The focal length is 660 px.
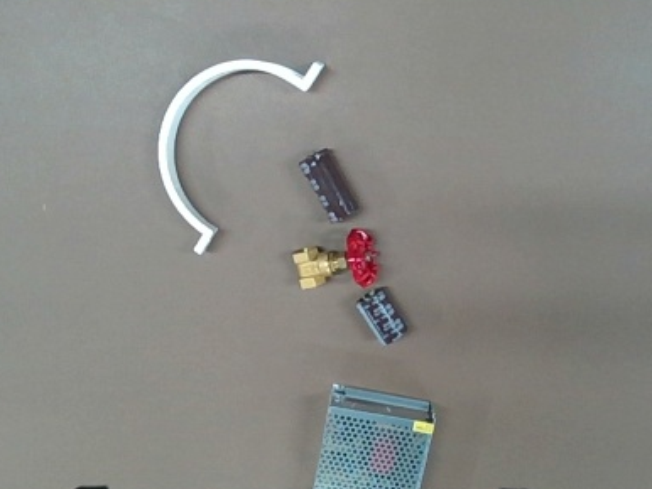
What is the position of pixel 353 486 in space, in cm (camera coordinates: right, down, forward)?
(2.7, 23.1, 61.3)

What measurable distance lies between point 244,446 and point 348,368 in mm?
136

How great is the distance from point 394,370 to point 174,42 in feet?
1.186

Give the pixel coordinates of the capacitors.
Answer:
(325, 182)

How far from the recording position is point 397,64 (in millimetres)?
578

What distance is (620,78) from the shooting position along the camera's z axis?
0.568 m

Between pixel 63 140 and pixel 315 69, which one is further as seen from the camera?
pixel 63 140

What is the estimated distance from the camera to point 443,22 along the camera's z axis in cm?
57.0

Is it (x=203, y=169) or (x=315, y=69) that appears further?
(x=203, y=169)

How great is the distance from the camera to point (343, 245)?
2.002 ft

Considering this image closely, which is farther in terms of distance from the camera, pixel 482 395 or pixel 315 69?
pixel 482 395

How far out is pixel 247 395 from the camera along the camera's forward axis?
64.3 centimetres

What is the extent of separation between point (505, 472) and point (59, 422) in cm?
45.3

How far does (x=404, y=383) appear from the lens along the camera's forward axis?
0.630m

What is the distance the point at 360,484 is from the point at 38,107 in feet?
1.509

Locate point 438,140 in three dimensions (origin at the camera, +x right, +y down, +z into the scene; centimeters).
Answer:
(10.1, -9.2, 58.7)

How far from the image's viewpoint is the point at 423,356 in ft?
2.047

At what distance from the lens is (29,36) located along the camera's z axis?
0.595 meters
